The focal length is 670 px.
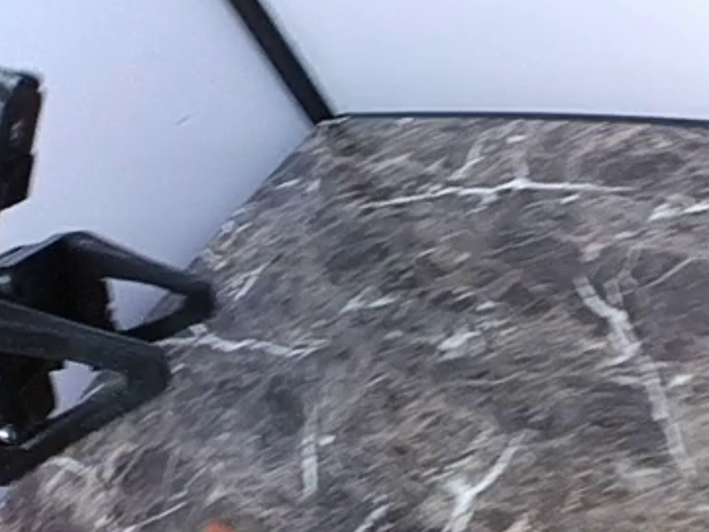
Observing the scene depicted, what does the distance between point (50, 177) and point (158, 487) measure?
0.365 m

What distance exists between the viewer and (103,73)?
0.704 m

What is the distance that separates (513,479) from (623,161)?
0.891 feet

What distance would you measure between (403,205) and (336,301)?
113 mm

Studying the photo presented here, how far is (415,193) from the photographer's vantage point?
609 mm

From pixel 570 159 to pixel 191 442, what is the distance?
388 millimetres

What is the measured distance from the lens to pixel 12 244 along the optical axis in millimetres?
667

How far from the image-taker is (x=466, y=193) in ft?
1.862

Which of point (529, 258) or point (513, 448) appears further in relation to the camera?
point (529, 258)

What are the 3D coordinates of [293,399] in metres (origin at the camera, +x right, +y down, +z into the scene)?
(-0.047, 0.100, 0.501)

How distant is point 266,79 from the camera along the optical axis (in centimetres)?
84.0

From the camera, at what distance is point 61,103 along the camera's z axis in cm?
67.9

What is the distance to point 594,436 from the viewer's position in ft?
1.138

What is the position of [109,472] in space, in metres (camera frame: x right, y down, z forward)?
(-0.225, 0.182, 0.563)

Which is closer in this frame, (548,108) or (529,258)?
(529,258)

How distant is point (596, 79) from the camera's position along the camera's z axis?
54.9 cm

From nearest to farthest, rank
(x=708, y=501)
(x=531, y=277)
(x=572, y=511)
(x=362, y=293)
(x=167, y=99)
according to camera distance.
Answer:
(x=708, y=501) → (x=572, y=511) → (x=531, y=277) → (x=362, y=293) → (x=167, y=99)

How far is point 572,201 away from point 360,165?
10.52 inches

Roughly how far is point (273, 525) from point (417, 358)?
15.2cm

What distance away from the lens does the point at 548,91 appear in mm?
599

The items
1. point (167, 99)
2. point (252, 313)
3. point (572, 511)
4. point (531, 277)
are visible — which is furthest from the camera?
point (167, 99)

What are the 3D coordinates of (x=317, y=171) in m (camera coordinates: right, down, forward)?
(-0.042, -0.105, 0.746)

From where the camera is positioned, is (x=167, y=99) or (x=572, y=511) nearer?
(x=572, y=511)
